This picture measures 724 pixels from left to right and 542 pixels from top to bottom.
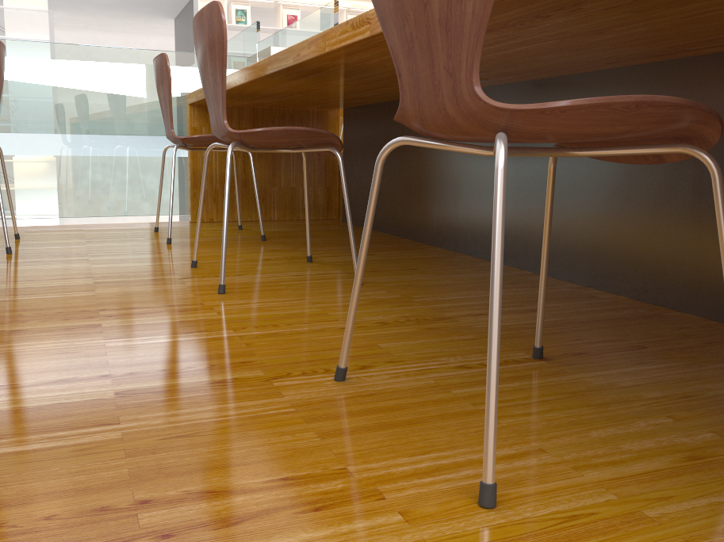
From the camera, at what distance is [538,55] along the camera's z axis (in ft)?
5.01

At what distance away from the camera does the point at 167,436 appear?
0.85 metres

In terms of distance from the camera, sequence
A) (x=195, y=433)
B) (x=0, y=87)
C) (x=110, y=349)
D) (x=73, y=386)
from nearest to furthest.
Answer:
(x=195, y=433) → (x=73, y=386) → (x=110, y=349) → (x=0, y=87)

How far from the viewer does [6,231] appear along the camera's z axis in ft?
7.47

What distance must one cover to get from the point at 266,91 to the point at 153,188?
1049 mm

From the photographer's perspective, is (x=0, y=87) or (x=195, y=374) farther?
(x=0, y=87)

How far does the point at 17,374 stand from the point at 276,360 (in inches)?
15.7

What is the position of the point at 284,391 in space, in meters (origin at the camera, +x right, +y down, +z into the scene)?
(-0.11, 0.17, 1.01)

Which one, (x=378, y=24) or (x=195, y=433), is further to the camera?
(x=378, y=24)

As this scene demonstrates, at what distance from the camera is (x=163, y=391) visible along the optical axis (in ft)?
3.30

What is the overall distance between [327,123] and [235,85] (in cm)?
122

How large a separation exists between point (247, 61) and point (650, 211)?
233 cm

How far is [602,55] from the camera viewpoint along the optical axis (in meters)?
1.52

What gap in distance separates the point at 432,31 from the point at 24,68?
2.74 metres

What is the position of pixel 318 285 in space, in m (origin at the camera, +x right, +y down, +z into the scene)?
(-0.11, 0.04, 1.83)

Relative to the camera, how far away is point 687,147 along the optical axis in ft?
2.72

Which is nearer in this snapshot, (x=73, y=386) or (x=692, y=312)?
(x=73, y=386)

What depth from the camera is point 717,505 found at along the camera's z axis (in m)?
0.71

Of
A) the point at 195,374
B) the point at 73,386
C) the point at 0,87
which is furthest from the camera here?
the point at 0,87

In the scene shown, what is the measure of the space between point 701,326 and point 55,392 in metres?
1.23

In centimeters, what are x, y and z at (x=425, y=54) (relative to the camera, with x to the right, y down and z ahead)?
(7, -25, 82)

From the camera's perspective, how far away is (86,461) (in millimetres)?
776

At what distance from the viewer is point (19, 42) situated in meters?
2.96
